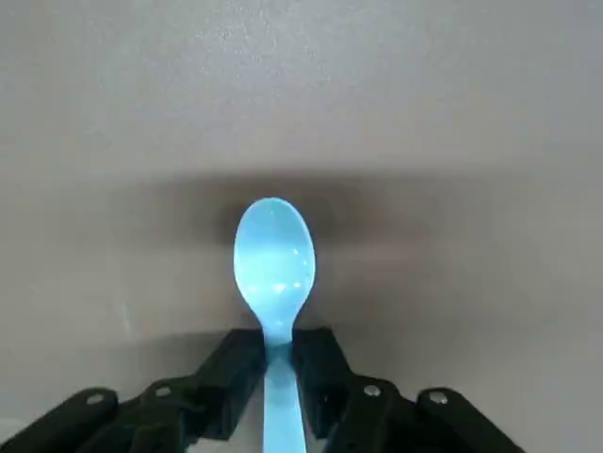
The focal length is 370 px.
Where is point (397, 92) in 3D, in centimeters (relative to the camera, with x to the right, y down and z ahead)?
(3.4, -5.1, 13.5)

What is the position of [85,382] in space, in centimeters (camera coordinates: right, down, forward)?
(-10.4, 7.2, 17.1)

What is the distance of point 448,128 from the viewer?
139mm

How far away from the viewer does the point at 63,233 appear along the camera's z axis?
0.15m

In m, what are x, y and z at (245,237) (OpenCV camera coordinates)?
(-0.023, 0.003, 0.141)

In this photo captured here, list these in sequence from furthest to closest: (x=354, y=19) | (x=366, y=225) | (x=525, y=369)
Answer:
(x=525, y=369) > (x=366, y=225) > (x=354, y=19)

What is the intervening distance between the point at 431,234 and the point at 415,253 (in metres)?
0.01

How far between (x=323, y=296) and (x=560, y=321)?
0.11 meters

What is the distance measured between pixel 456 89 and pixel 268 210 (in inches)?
3.31

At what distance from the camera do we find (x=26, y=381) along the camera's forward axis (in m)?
0.17

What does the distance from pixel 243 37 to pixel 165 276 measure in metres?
0.10

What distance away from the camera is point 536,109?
0.14m

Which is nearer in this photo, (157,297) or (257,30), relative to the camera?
(257,30)

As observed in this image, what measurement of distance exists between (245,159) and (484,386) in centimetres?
15.3

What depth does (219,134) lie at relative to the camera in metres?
0.14

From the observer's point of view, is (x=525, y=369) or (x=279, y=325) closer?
(x=279, y=325)

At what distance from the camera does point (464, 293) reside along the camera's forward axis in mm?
159

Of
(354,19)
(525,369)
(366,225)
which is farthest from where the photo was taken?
(525,369)

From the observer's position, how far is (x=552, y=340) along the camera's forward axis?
0.17 metres

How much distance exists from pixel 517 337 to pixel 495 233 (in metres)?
0.05

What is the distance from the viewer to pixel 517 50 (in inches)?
5.16

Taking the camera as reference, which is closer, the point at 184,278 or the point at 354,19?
the point at 354,19

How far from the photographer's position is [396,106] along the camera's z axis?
0.448 feet
